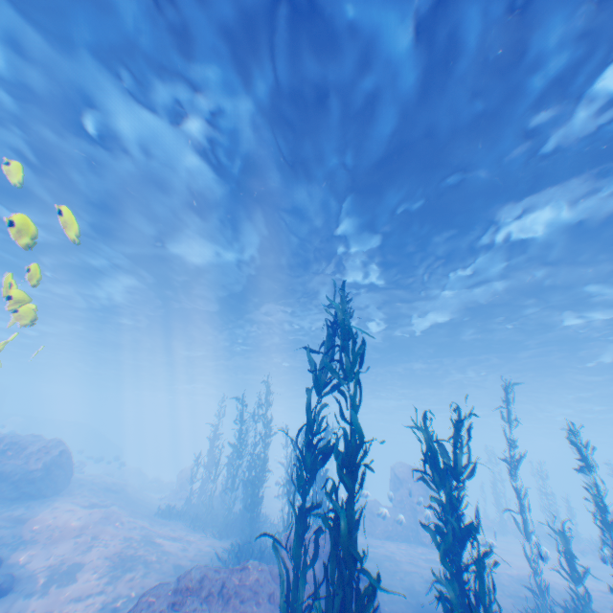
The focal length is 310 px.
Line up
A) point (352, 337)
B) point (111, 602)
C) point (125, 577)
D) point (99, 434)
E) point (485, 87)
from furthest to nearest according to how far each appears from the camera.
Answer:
point (99, 434), point (125, 577), point (111, 602), point (485, 87), point (352, 337)

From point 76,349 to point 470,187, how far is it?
1584 inches

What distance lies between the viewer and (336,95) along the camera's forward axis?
8.55m

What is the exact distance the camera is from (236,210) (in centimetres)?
1286

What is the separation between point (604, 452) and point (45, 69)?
331 feet

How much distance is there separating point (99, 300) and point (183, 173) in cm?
1555

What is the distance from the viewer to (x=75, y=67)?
8562mm

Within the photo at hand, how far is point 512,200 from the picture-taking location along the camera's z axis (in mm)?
11102

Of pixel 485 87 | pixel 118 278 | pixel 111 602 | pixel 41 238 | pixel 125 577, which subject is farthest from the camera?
pixel 118 278

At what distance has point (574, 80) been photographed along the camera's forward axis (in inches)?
304

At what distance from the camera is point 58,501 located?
583 inches

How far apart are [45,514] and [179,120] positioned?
17.0 meters

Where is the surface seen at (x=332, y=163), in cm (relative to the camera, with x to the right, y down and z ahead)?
(90, -488, 1045)

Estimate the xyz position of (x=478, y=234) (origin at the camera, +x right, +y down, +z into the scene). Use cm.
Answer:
(714, -300, 1273)

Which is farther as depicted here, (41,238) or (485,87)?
(41,238)

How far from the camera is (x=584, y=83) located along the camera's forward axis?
25.5 ft

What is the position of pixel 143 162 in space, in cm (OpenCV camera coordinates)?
(-595, -525, 1116)

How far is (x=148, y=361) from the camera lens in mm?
35938

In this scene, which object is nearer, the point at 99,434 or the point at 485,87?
the point at 485,87

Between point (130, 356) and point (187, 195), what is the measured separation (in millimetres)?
28931

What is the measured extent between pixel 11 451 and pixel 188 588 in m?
16.1

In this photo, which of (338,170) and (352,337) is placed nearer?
(352,337)

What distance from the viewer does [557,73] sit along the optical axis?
7621mm
